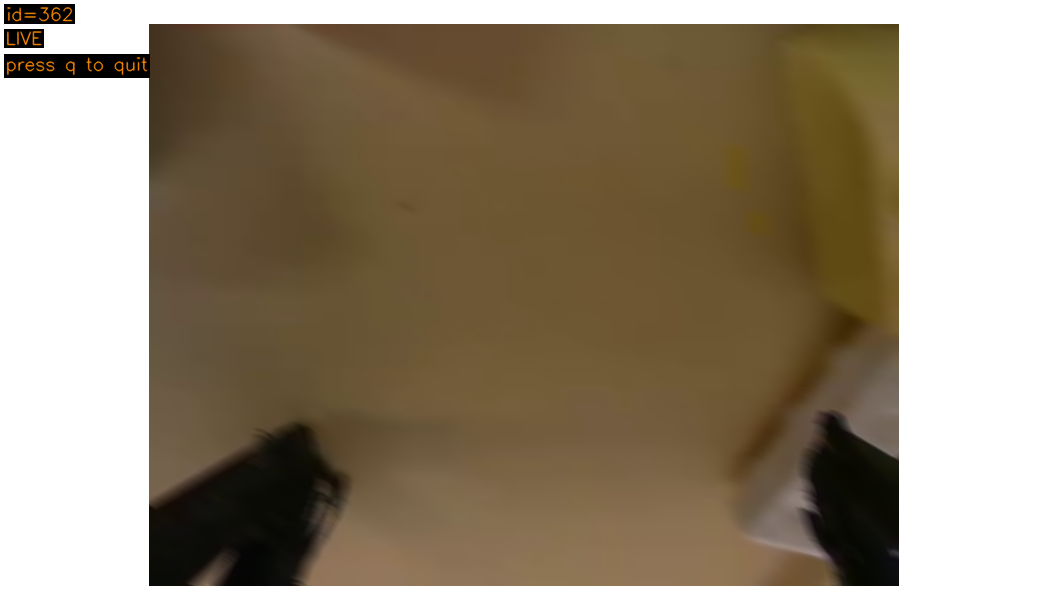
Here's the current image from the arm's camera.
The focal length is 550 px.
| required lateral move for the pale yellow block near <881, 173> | right |
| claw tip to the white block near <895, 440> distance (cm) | 7 |
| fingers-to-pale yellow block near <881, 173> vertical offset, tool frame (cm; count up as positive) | 5 |
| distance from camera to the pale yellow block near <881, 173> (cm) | 8 |
